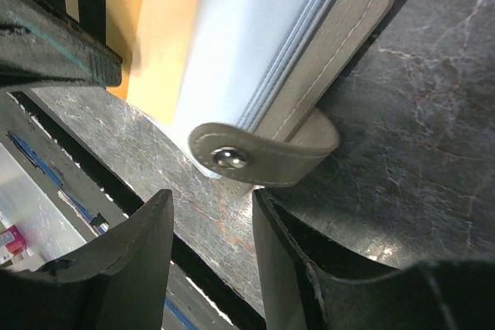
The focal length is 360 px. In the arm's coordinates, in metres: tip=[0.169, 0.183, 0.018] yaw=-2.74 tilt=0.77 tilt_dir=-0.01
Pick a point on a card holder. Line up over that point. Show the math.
Card holder: pixel (271, 31)
Spot straight below the gripper: (235, 179)
Error right in the image ≈ 0.019 m
Error up in the image ≈ 0.070 m
Image right, in the arm's axes = (cos(yaw), sin(yaw)) = (cos(-2.74), sin(-2.74)) = (-0.920, -0.391)
Image up, in the arm's axes = (-sin(yaw), cos(yaw)) = (0.391, -0.920)
Move = error right * image right + error up * image up = 0.019 * (-0.920, -0.391) + 0.070 * (0.391, -0.920) = (0.010, -0.072) m
Goal = tip + move = (0.169, 0.183) + (0.010, -0.072) = (0.179, 0.111) m
Length of the move = sqrt(0.010^2 + (-0.072)^2) = 0.073 m
Already lined up (within 0.02 m)? 0.073 >= 0.02, so no
